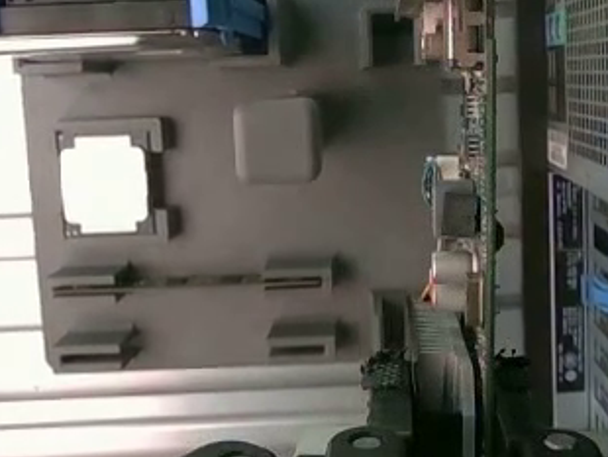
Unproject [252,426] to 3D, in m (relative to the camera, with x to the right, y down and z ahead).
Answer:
(-0.027, 0.110, 0.453)

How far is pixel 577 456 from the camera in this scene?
0.104m

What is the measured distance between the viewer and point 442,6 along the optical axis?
0.139 metres

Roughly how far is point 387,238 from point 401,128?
6.0 cm

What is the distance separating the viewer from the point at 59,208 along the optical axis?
426 mm

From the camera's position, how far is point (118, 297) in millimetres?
416

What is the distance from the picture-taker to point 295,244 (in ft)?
1.385

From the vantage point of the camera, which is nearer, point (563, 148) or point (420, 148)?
point (563, 148)

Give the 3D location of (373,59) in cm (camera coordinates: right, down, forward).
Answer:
(3.4, -8.2, 36.7)

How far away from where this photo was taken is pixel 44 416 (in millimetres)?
465

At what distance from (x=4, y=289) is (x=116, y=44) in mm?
229

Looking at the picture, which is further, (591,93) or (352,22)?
(352,22)

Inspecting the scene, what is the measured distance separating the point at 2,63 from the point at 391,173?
0.705 ft

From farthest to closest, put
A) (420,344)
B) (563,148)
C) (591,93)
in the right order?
(563,148) > (591,93) > (420,344)

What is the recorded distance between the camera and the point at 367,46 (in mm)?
360

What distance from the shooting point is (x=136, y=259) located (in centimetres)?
43.1

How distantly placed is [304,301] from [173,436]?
11.1 centimetres
